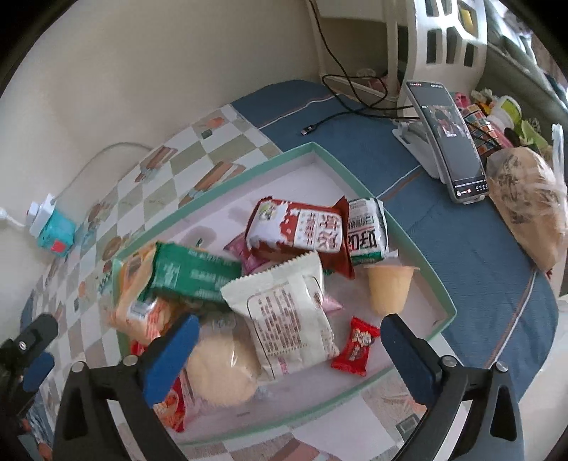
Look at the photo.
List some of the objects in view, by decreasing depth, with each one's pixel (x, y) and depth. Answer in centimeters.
white phone stand: [412, 135], 25.0 cm
white green tray: [307, 173], 24.8 cm
smartphone: [458, 161], 18.2 cm
green snack packet: [368, 242], 15.5 cm
red candy wrapper: [277, 229], 15.0 cm
green snack packet: [196, 277], 14.8 cm
red candy wrapper: [353, 359], 14.7 cm
white snack packet: [291, 332], 13.6 cm
round bread bun: [220, 369], 13.1 cm
brown plastic bag: [143, 322], 12.9 cm

